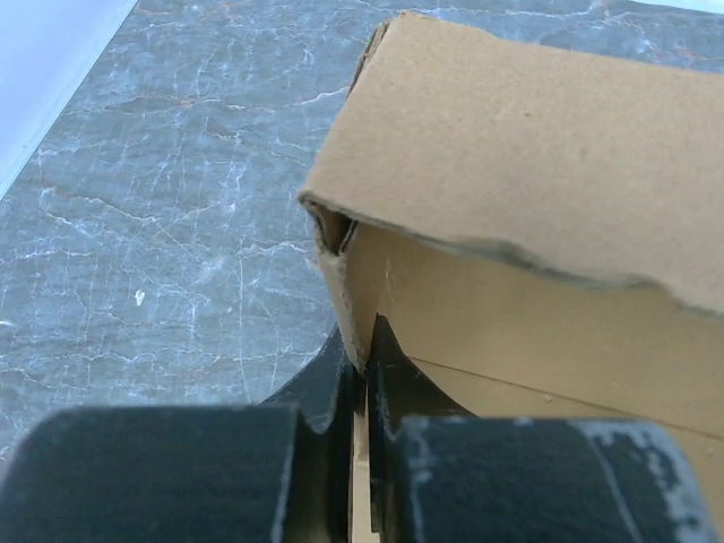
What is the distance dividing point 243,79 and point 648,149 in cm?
32.5

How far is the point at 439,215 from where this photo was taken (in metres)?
0.078

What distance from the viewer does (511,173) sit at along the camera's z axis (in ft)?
0.269

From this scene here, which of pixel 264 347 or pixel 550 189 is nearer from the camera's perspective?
pixel 550 189

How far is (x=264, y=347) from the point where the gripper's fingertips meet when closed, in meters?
0.138

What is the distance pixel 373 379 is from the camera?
9.5 cm

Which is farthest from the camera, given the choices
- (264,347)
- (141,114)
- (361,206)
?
(141,114)

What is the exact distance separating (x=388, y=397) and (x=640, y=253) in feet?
0.168

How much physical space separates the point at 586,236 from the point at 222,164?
29.1 centimetres

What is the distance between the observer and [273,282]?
0.283 metres

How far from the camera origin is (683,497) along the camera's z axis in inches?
1.17

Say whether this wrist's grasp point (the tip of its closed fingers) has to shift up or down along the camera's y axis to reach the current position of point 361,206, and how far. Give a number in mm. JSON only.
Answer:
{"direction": "up", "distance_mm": 31}

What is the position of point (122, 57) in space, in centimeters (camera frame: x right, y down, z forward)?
(-20.7, -18.1, 36.9)

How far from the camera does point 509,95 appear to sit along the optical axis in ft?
0.297

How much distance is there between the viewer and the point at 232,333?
0.275 meters

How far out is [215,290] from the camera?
287 millimetres

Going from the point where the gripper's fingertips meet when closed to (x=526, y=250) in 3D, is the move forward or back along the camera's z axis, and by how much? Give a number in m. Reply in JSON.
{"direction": "back", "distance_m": 0.073}

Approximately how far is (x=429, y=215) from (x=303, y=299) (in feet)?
0.682

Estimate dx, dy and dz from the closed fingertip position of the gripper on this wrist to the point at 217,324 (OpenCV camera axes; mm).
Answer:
(-93, 13, 130)

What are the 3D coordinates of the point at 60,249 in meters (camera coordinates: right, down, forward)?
(-0.220, -0.016, 0.313)

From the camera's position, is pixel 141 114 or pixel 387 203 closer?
pixel 387 203

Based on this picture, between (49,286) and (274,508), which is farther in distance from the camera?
(49,286)

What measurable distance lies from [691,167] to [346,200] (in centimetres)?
6.6

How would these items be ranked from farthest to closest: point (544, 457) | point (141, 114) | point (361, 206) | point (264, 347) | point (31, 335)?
point (141, 114)
point (31, 335)
point (264, 347)
point (361, 206)
point (544, 457)

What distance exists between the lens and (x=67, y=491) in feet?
0.099

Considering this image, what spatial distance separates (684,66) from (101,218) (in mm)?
421

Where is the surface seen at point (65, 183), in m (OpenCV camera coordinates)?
(-0.230, -0.067, 0.332)
